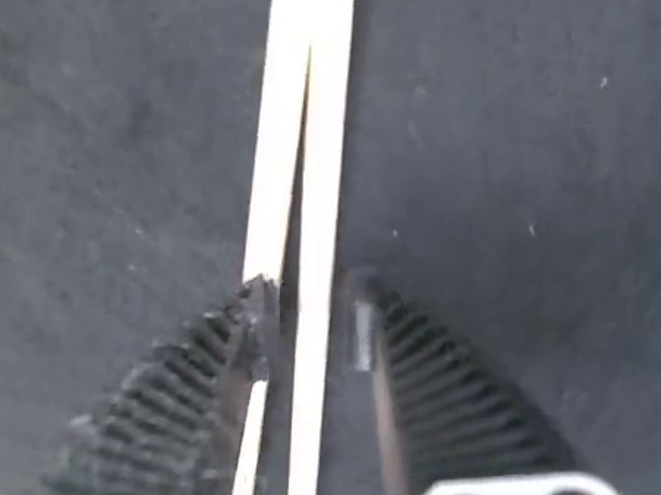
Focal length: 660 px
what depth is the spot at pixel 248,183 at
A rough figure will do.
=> 12 cm.
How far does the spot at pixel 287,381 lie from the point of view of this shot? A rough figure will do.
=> 14 cm.
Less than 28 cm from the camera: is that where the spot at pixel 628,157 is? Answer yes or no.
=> Yes.
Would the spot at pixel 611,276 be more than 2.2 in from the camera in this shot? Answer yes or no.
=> Yes.
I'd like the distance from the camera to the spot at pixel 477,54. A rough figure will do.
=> 11 cm.
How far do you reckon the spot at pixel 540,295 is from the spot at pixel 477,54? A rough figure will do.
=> 5 cm.
